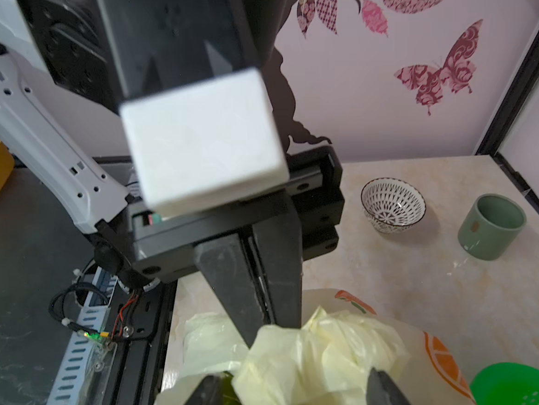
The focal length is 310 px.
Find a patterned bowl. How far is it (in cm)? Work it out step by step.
Pixel: (392, 200)
Opposite edges: (368, 218), (414, 188)
Size in the image = sqrt((414 - 368)^2 + (218 - 188)^2) = 55 px
Physical size: about 10.0 cm
Depth = focal length * physical size / size in the image = 310 * 10.0 / 55 = 56.4 cm
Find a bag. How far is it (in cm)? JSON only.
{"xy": [297, 383], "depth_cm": 10.3}
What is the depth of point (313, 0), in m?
0.546
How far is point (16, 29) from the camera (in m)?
0.211
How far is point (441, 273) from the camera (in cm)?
53.0
